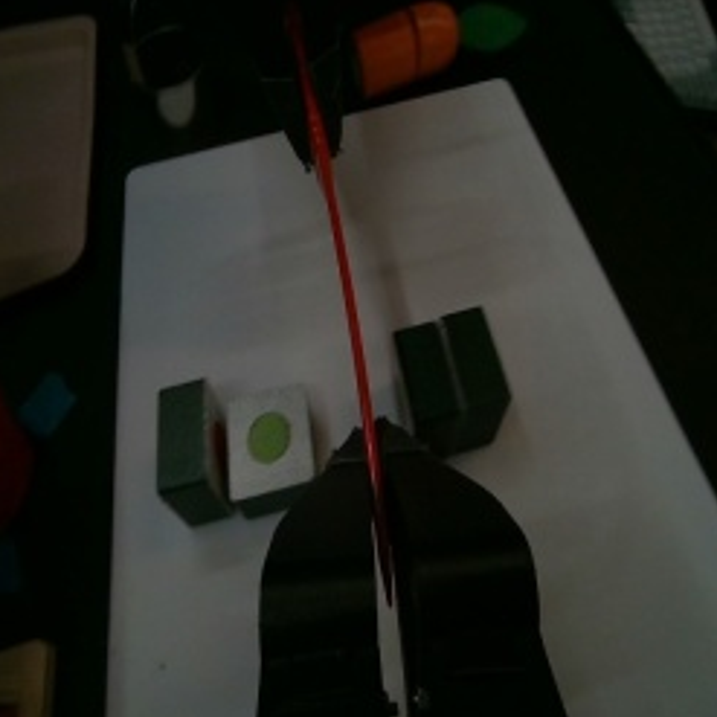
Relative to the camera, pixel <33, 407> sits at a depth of 23 cm.
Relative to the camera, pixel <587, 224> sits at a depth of 25 cm.
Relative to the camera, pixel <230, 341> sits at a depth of 23 cm.
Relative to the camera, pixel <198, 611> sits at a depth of 17 cm.
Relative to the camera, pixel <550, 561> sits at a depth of 17 cm.
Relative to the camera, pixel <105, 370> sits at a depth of 23 cm.
